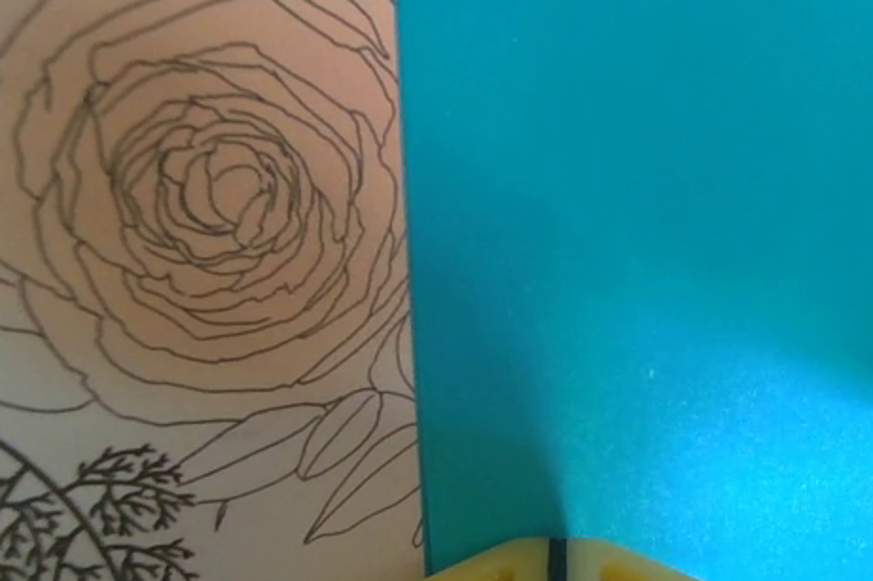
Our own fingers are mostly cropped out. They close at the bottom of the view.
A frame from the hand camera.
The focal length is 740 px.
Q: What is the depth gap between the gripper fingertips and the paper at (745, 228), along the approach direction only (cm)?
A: 2.3 cm
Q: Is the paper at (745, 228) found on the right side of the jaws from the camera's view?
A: Yes
